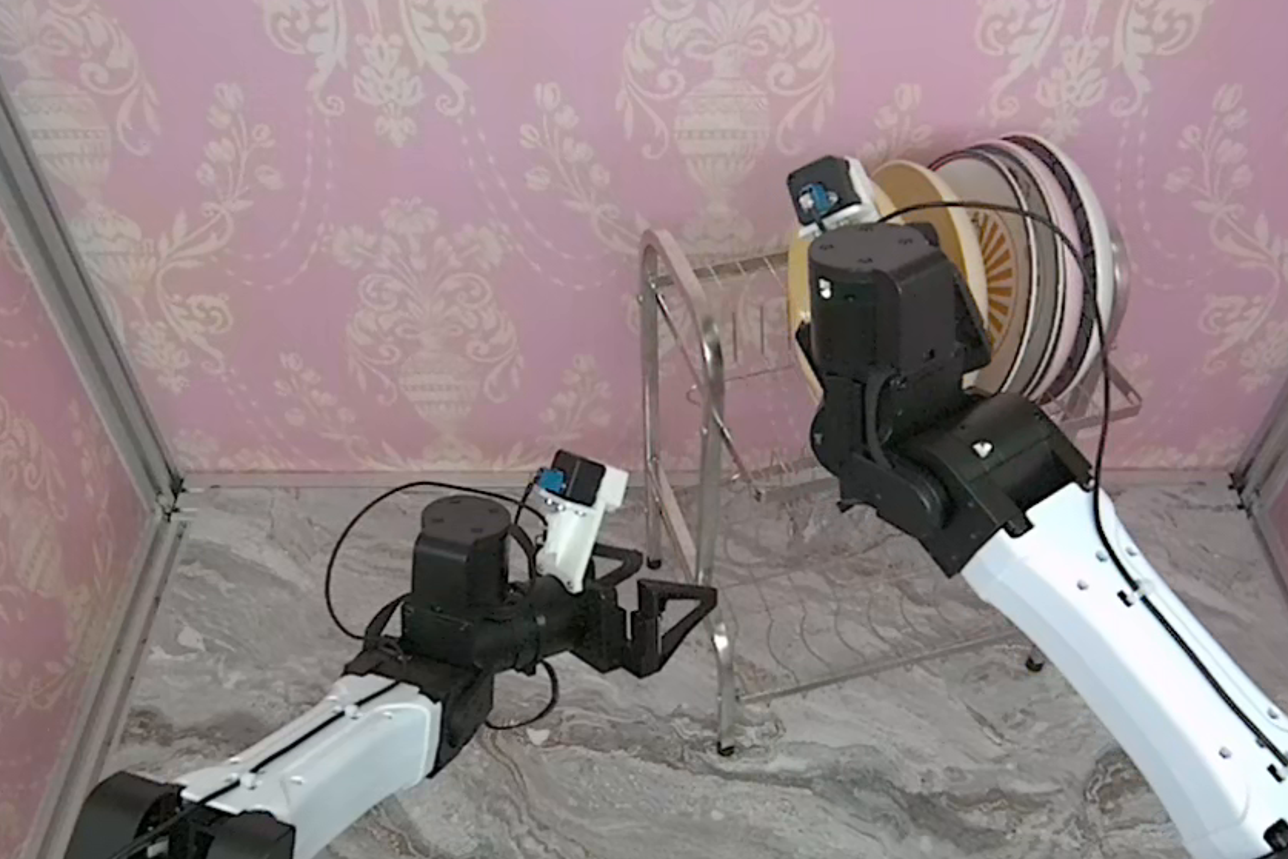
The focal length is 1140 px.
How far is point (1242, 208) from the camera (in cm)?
102.0
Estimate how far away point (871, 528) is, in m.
1.197
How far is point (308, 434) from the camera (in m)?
1.236
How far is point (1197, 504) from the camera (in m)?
1.216
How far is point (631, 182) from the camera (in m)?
1.001
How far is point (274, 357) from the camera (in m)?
1.154
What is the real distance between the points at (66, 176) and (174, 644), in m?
0.430
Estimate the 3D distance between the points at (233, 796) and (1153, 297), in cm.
95.2
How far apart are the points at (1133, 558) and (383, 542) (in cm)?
83.2
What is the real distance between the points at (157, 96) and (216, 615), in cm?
47.1
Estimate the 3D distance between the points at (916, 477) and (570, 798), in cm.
54.5
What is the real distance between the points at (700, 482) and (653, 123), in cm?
32.8
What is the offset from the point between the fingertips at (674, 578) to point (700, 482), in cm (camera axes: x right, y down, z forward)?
1.9, -7.2, -1.9
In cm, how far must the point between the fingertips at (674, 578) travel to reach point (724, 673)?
11.0
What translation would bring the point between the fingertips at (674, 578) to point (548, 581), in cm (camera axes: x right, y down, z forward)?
-9.1, 0.3, -7.3
